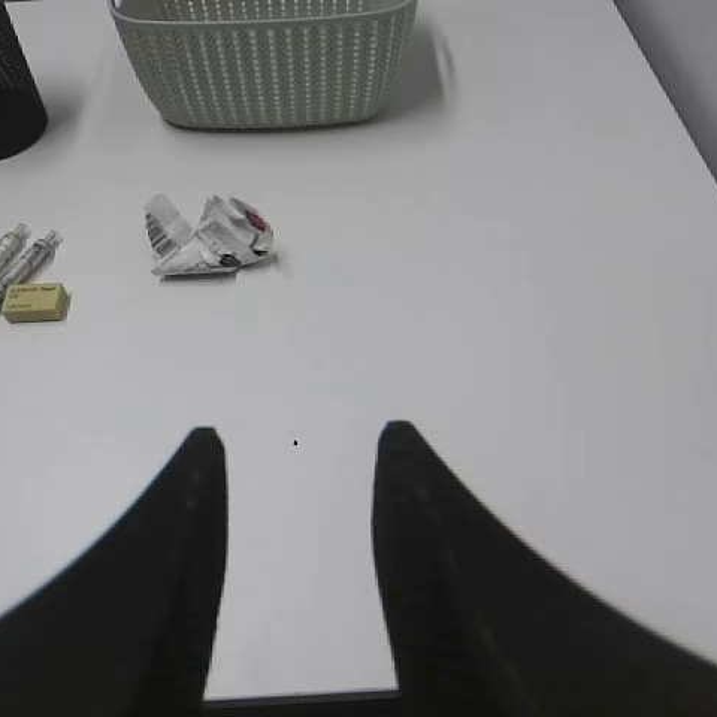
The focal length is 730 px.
hmm, the waste paper at <209, 239>... left of my hand or right? Left.
How far ahead of the fingertips, along the gripper's axis, is the waste paper at <209, 239> in meters? About 0.320 meters.
